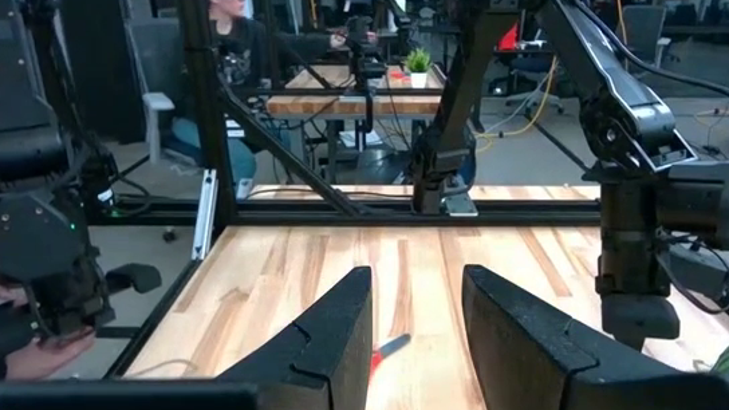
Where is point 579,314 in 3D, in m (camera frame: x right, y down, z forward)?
(0.276, 0.140, 0.541)

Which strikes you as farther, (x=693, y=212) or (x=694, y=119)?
(x=694, y=119)

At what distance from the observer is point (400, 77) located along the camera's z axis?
1.92 metres

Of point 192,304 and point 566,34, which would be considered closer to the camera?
point 566,34

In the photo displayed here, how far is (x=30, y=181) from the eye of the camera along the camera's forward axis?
331mm

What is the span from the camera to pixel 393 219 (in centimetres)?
76.4

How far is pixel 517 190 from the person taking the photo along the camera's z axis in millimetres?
888

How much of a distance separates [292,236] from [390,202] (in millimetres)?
196

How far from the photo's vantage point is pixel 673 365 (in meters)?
0.46

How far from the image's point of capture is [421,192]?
2.453ft

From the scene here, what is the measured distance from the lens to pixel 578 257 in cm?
66.3

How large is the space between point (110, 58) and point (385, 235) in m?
3.71

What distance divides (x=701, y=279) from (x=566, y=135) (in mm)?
3907

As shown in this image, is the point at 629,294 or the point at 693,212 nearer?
the point at 693,212

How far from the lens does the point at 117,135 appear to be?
3.78 metres

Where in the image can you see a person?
[231, 31]

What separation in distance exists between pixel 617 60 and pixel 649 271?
0.709ft

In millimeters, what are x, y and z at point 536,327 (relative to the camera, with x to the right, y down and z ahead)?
(30, 21, 73)
